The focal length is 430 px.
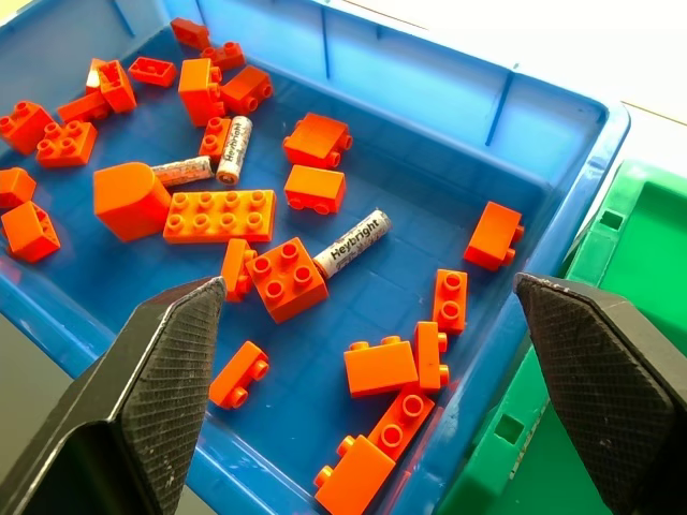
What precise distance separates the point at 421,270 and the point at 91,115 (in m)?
0.241

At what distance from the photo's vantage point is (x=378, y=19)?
221 mm

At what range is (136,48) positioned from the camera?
31.7 centimetres

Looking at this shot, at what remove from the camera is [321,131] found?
249mm

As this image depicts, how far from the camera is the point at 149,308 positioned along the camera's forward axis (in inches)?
2.90

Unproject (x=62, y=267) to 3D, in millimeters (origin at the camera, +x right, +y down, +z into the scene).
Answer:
(-152, 6, 232)

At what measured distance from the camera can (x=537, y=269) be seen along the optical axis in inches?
6.52

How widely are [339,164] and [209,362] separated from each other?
0.183m

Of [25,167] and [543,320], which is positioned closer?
[543,320]

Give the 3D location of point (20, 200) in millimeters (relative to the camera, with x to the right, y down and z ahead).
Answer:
(-188, -34, 248)

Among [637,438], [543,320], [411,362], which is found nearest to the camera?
[637,438]

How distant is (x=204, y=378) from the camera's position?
0.278 ft

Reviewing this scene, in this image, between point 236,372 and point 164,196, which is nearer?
point 236,372

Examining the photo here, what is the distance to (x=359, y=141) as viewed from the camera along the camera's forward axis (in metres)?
0.259

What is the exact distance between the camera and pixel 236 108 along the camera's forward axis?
275mm

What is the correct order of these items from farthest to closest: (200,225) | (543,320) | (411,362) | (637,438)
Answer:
(200,225)
(411,362)
(543,320)
(637,438)

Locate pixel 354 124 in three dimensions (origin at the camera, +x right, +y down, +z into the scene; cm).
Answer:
(1.1, -8.3, 26.5)

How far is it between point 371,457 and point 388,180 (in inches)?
5.80

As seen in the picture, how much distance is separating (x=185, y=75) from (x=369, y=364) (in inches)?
8.29

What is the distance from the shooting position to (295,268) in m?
0.201

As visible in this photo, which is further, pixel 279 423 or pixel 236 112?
pixel 236 112

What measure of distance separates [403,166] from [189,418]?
0.202 metres

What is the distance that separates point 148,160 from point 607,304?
0.872 feet
